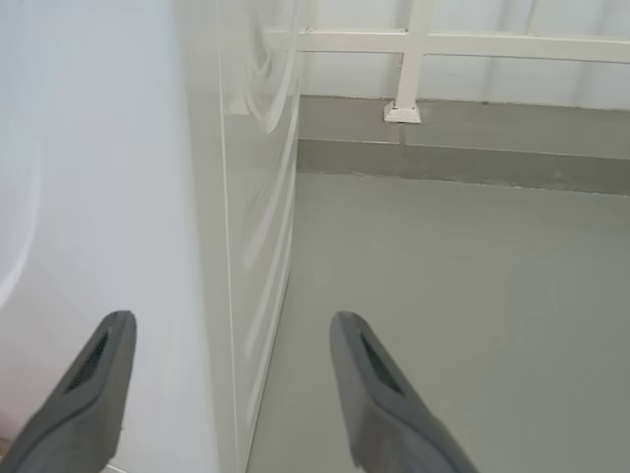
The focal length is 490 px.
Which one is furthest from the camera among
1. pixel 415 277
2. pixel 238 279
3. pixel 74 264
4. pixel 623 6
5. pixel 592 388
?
pixel 623 6

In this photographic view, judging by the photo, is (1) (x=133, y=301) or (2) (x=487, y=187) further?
(2) (x=487, y=187)

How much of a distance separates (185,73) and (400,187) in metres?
0.89

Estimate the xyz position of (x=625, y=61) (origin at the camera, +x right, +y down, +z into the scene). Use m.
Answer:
(0.583, -0.330, 1.088)

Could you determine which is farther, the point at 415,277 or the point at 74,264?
the point at 415,277

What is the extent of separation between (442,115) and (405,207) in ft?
0.95

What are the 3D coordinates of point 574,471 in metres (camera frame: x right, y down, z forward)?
(0.272, 0.250, 0.553)

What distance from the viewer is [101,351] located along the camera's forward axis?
3.42 inches

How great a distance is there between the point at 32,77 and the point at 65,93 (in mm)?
18

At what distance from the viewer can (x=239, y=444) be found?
16.18 inches

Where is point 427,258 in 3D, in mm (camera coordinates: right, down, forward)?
(178, 38, 860)

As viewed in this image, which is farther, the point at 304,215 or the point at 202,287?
the point at 304,215

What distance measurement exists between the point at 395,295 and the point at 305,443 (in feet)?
0.98

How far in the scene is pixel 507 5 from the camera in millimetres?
1117

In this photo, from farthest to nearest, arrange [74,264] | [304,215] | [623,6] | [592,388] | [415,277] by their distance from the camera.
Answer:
[623,6]
[304,215]
[415,277]
[592,388]
[74,264]

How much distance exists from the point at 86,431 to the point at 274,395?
1.777 feet

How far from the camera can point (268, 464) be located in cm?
51.1

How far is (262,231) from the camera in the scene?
1.381ft

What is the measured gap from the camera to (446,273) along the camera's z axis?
2.724ft

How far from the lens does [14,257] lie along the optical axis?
25.3 cm

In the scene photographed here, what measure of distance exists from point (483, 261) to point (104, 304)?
28.35 inches

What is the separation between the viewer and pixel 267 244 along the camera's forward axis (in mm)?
461

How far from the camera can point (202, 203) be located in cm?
22.5
